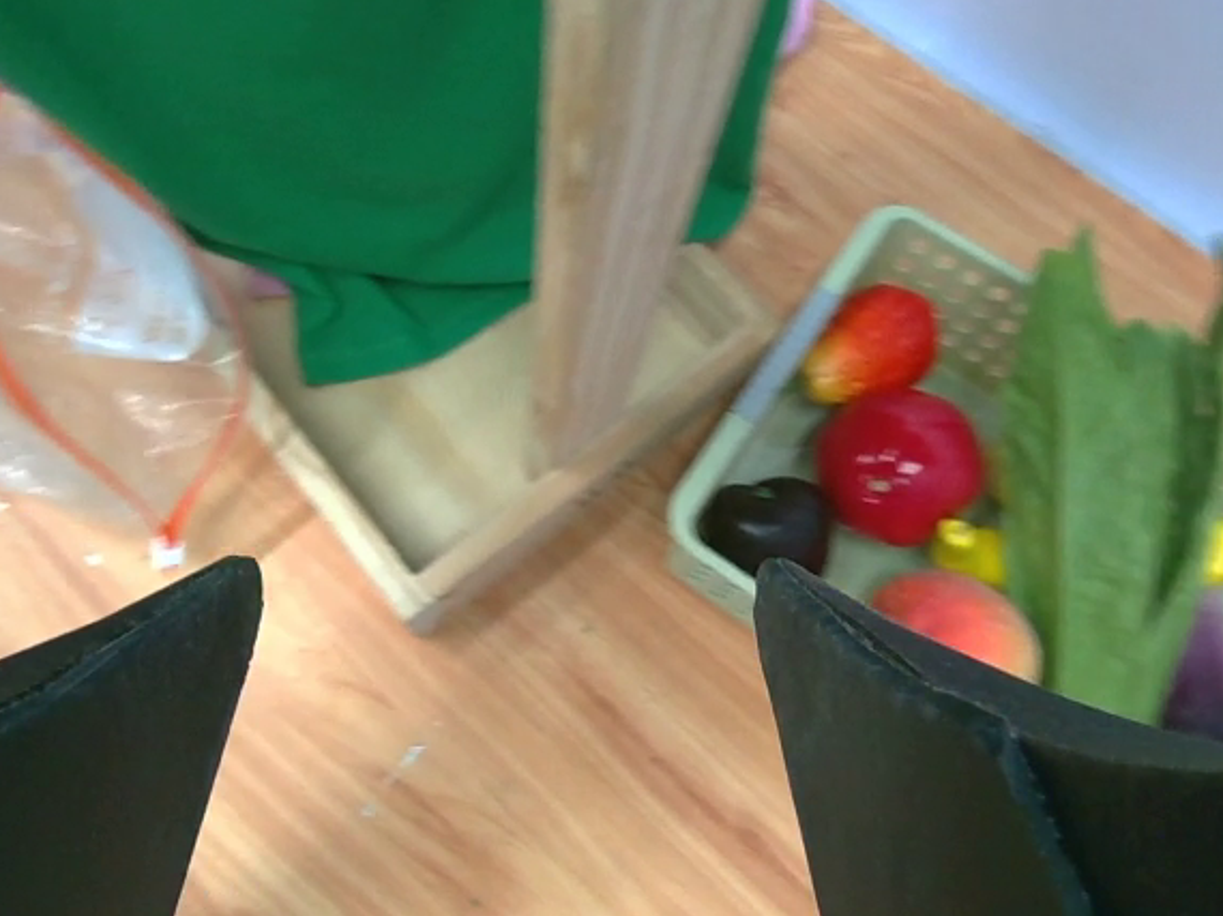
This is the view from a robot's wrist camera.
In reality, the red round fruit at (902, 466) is 0.074 m wide.
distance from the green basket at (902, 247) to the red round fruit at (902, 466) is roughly 0.120 m
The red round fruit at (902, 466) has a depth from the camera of 0.382 m.
